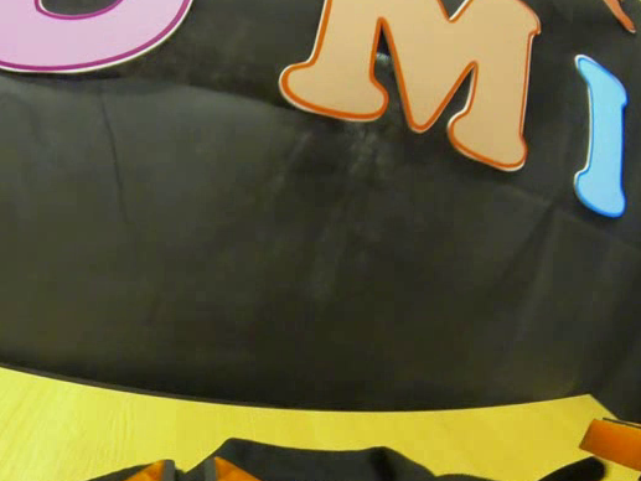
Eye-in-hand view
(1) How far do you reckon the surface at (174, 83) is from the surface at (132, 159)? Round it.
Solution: 9 cm
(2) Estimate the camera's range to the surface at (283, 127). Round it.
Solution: 34 cm
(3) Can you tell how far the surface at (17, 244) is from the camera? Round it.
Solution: 28 cm
